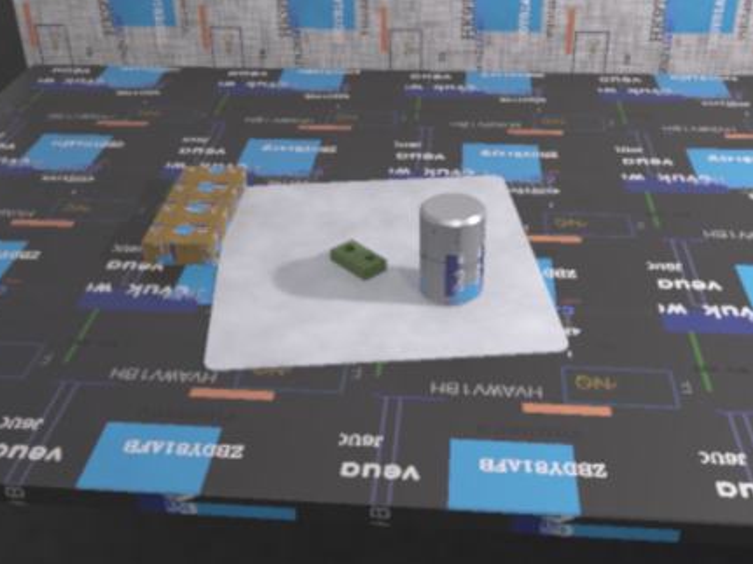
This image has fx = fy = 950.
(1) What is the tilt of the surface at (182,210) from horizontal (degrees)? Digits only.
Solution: 0
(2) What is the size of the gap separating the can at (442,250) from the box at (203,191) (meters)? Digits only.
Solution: 0.259
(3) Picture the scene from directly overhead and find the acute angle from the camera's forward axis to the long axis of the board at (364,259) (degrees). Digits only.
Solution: 40
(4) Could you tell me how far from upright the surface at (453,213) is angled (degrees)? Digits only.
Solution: 88
